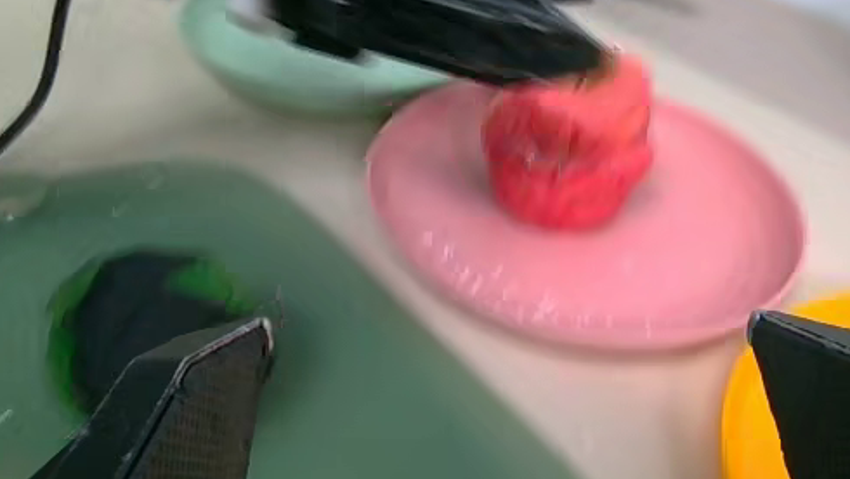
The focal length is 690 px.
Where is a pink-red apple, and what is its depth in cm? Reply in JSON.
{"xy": [568, 137], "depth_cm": 27.3}
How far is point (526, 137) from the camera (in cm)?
27.7
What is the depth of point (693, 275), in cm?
29.2
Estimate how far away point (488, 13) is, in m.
0.189
